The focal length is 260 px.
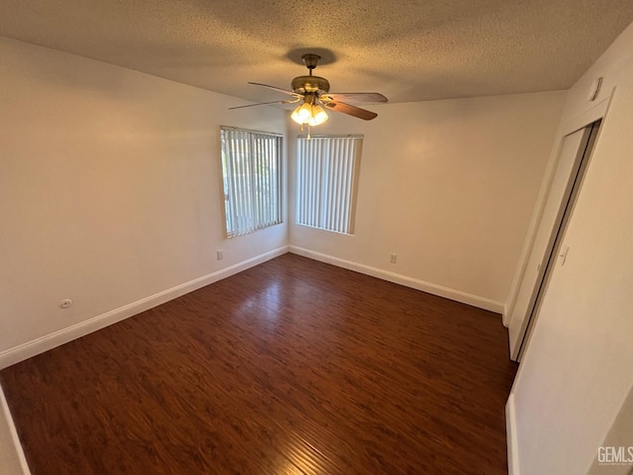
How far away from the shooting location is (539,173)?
253 cm

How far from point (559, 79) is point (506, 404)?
248cm

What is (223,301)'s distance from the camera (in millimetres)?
3038

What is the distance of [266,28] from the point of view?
1.42 m

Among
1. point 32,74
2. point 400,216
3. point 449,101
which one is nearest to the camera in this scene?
point 32,74

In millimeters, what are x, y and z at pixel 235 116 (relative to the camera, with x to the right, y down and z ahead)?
(-988, -1471, 3187)

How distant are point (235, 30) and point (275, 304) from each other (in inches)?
98.0

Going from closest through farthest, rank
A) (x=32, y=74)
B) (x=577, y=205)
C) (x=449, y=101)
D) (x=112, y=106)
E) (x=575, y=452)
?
(x=575, y=452), (x=577, y=205), (x=32, y=74), (x=112, y=106), (x=449, y=101)

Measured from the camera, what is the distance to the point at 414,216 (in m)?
3.31

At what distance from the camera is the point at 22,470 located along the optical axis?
4.44ft

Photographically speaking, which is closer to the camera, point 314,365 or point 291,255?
point 314,365

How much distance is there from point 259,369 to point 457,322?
83.0 inches

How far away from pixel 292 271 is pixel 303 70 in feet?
8.52

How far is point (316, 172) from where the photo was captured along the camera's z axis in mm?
3958

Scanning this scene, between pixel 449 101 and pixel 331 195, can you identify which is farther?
pixel 331 195

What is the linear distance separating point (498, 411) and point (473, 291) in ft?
5.12

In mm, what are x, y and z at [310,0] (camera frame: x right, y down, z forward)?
(-29, -1038, 1146)

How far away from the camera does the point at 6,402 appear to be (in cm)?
172

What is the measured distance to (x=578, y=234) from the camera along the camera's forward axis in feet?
4.42

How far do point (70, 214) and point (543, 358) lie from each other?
343 centimetres

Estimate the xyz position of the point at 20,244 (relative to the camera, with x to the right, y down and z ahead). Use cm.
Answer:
(-220, 6, 196)

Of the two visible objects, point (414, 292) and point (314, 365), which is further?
point (414, 292)

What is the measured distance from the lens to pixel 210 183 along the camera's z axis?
3.12 m
